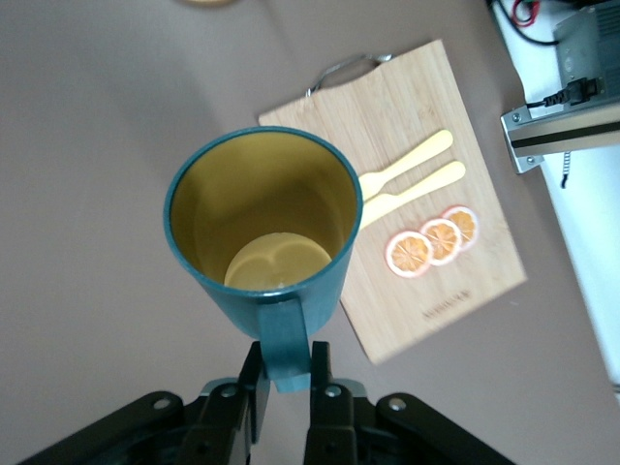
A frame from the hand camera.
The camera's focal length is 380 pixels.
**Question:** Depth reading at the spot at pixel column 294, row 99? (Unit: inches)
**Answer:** About 17.1 inches.

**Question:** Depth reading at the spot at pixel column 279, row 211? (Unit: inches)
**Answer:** About 8.9 inches.

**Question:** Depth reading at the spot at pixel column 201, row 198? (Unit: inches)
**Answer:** About 7.3 inches.

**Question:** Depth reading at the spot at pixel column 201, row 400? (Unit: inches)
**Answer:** About 4.8 inches.

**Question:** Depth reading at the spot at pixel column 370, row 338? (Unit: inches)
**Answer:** About 18.6 inches.

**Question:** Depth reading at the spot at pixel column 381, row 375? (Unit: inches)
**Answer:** About 19.4 inches.

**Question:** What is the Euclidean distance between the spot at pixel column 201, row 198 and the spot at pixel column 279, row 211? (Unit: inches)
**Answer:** About 2.1 inches.

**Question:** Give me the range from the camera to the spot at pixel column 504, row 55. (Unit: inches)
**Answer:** About 18.8 inches.

